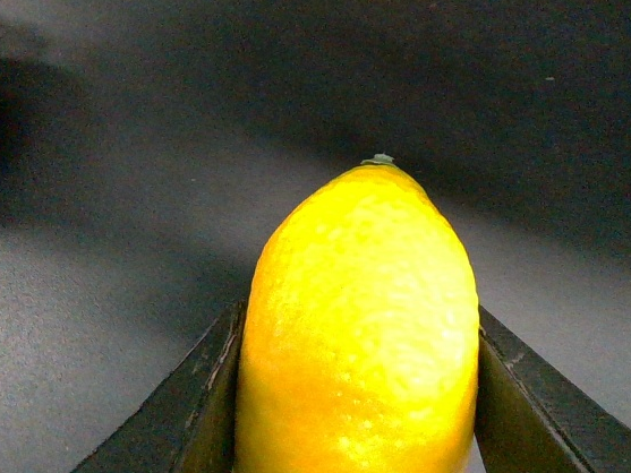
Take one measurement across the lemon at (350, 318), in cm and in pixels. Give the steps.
Physical size ≈ 4.1 cm
Endpoints: (246, 317), (479, 321)
Apparent size = √((479 - 246)² + (321 - 317)²) = 233 px
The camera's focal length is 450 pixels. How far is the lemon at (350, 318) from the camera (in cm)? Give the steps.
Depth = focal length · physical size / apparent size = 450 · 4.1 / 233 = 7.9 cm
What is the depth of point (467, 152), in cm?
16.9
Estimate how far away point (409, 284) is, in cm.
7.6
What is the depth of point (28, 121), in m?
0.164
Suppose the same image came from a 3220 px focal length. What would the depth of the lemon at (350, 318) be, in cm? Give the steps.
Depth = focal length · physical size / apparent size = 3220 · 4.1 / 233 = 56.7 cm
